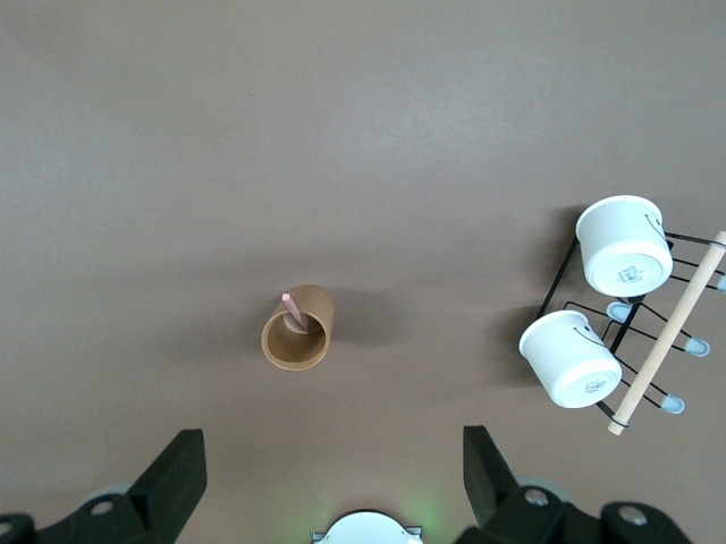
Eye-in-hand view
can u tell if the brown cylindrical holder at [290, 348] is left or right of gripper left
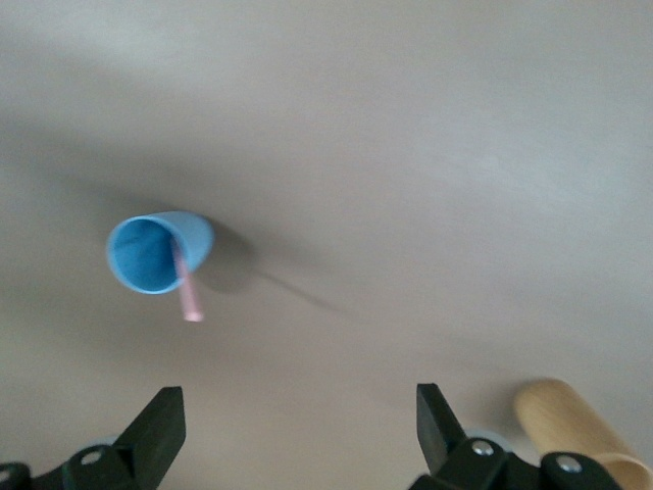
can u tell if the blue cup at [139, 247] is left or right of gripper left
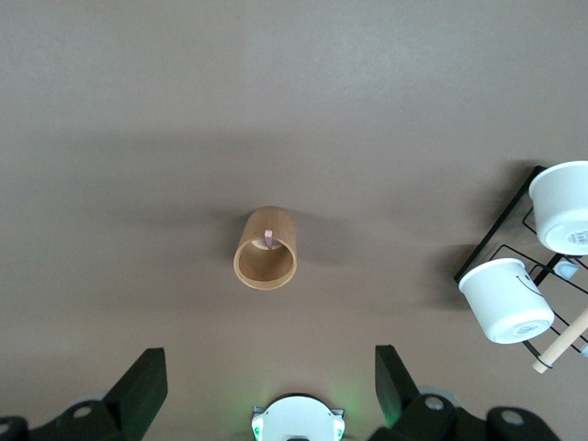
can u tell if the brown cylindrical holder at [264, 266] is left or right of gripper left
